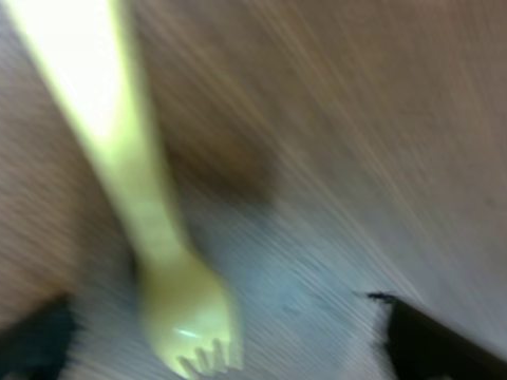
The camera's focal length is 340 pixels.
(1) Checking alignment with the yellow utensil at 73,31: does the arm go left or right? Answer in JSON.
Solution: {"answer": "left"}
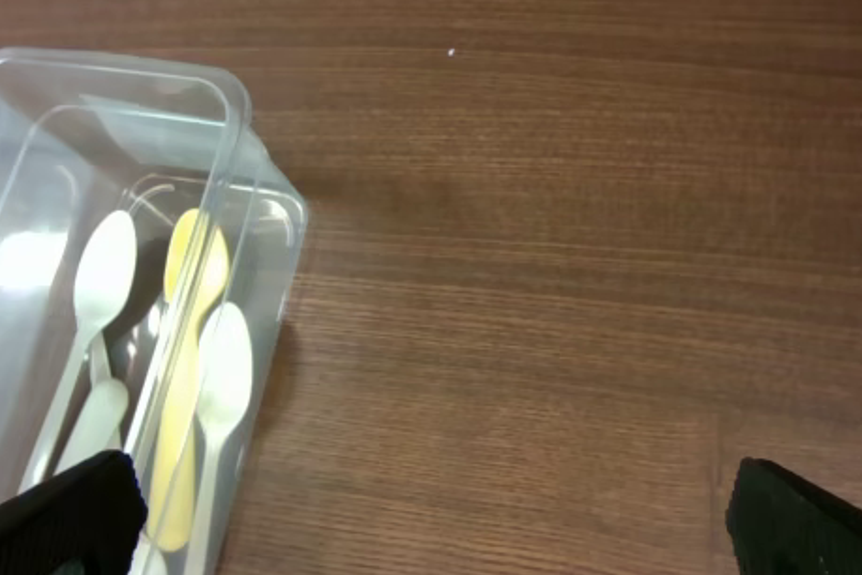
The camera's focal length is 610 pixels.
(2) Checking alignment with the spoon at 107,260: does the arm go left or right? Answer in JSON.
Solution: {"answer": "left"}
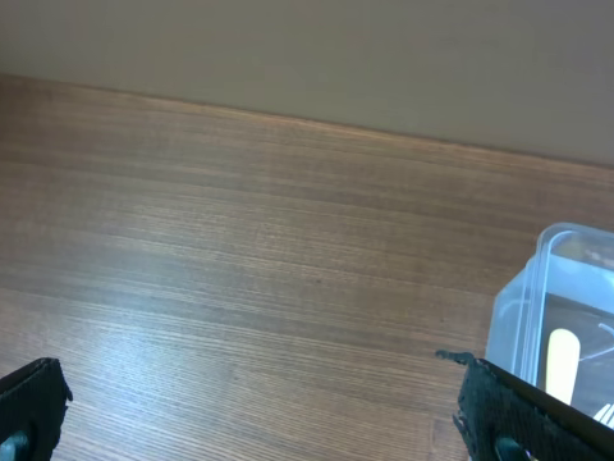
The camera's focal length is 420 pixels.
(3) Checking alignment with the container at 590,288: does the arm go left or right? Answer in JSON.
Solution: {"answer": "right"}
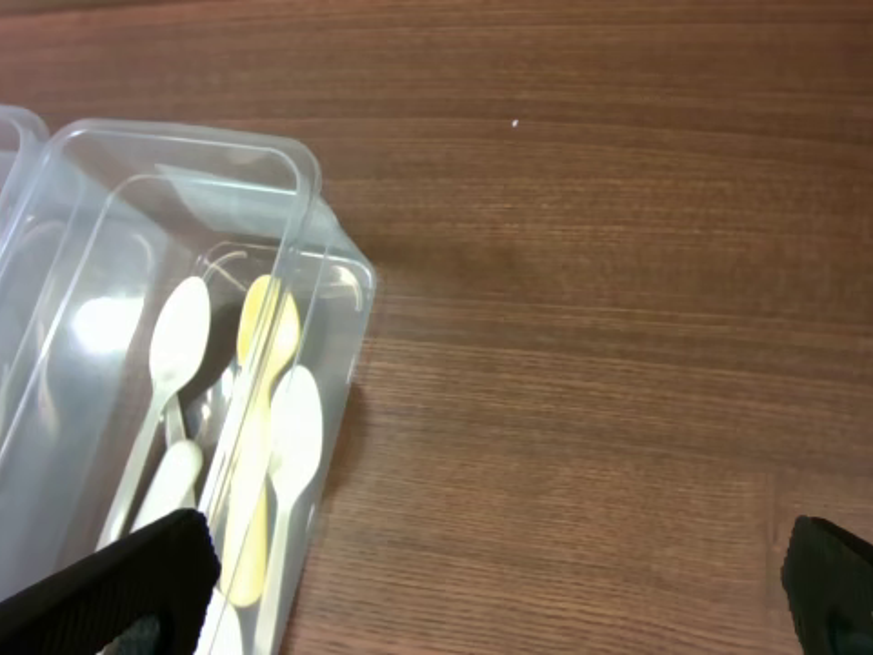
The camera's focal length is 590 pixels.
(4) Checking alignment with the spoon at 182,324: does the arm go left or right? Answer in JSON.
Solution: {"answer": "left"}
